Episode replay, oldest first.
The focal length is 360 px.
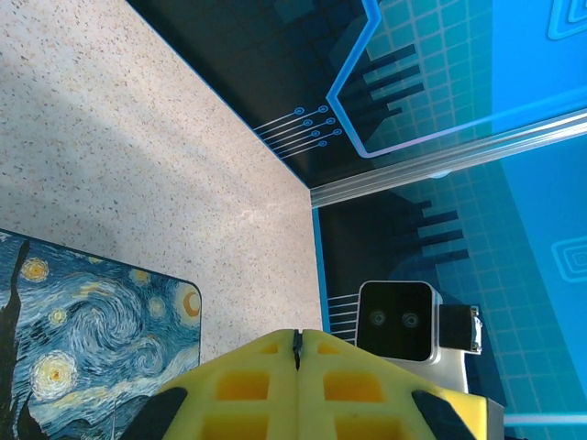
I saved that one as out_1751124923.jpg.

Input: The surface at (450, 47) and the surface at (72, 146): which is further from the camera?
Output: The surface at (450, 47)
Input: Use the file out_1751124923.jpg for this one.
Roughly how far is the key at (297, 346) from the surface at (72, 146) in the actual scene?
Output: Roughly 31.1 cm
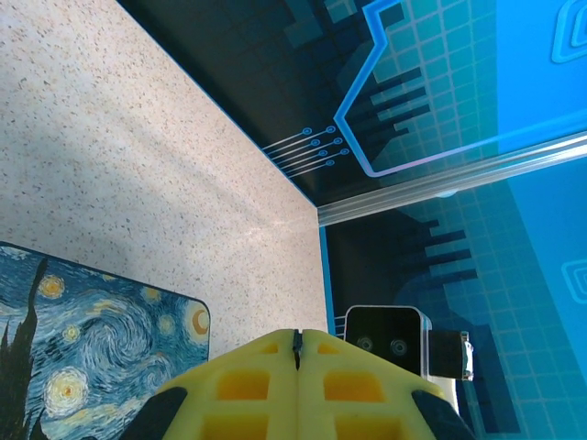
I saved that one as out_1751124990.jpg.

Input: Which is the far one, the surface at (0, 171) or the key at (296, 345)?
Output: The surface at (0, 171)
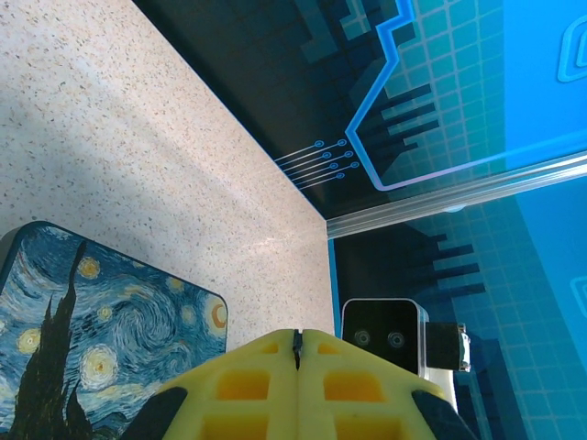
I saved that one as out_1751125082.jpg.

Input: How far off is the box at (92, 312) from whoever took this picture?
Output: Roughly 19.9 cm
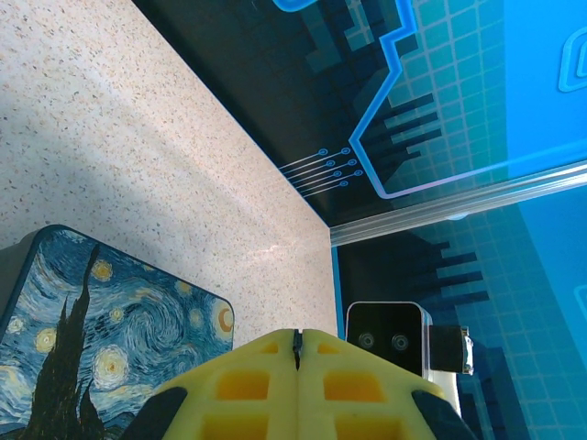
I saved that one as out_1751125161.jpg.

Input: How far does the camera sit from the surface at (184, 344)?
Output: Roughly 25.3 cm
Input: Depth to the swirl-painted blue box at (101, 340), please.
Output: Roughly 19.8 cm
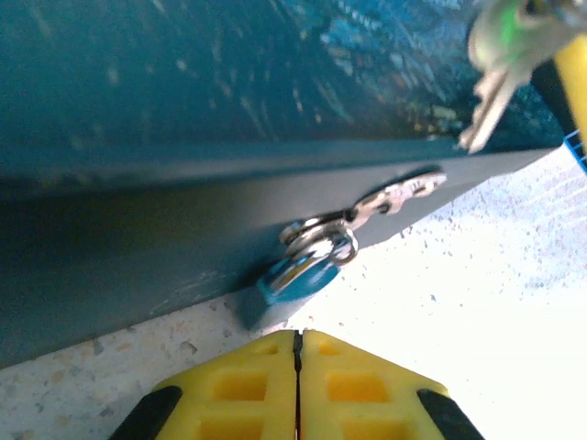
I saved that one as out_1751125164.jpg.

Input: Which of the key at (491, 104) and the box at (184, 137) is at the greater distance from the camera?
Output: The key
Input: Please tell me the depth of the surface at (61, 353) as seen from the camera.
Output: Roughly 7.9 cm
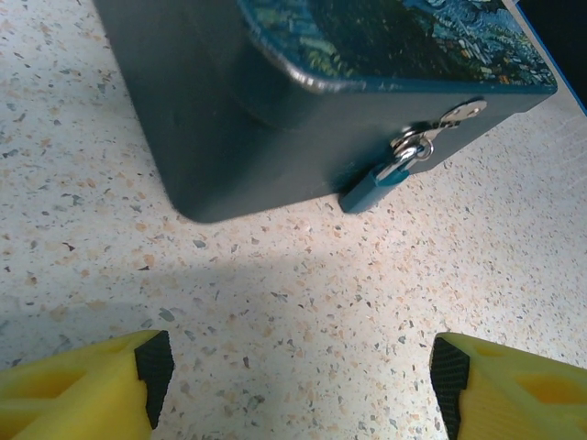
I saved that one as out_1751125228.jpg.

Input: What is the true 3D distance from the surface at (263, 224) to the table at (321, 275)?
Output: Roughly 3.1 cm
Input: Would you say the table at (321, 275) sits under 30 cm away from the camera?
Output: Yes
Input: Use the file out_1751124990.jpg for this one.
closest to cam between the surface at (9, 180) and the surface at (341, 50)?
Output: The surface at (9, 180)
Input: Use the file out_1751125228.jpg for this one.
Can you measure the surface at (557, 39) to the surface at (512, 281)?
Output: Roughly 56.3 cm
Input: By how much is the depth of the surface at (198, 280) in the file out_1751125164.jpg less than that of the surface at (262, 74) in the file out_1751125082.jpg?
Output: 46.2 cm
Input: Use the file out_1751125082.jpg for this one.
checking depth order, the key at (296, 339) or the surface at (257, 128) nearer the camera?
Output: The key at (296, 339)
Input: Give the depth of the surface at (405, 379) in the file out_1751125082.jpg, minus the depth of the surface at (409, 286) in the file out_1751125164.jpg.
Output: -8.6 cm
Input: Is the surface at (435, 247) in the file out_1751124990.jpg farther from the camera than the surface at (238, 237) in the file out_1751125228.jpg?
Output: Yes
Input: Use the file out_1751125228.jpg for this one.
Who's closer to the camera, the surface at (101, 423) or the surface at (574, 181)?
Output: The surface at (101, 423)
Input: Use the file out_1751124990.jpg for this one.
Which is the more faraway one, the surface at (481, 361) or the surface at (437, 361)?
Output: The surface at (481, 361)
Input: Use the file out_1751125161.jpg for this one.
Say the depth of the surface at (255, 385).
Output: Roughly 7.1 cm
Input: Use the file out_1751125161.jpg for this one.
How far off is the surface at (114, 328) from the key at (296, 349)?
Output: Roughly 17.1 cm
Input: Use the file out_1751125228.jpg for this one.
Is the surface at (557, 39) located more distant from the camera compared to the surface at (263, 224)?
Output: Yes
